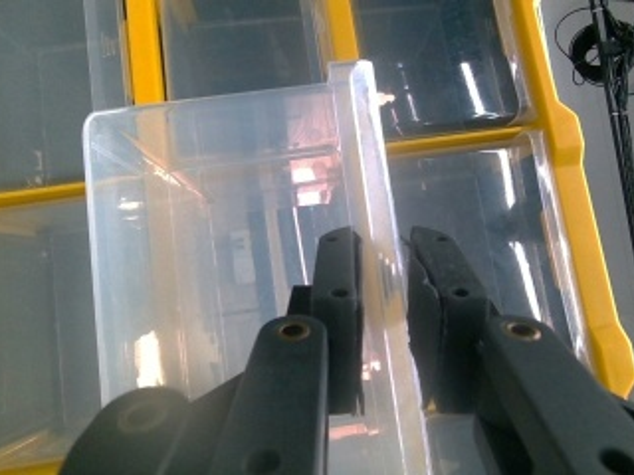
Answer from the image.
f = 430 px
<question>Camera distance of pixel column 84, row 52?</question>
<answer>21.6cm.</answer>
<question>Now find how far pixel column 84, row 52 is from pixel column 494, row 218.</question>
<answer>21.5cm.</answer>
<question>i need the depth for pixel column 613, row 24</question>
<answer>150.7cm.</answer>
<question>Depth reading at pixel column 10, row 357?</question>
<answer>19.9cm.</answer>
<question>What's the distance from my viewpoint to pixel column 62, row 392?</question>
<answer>19.7cm.</answer>
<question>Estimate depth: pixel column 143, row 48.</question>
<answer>20.5cm.</answer>
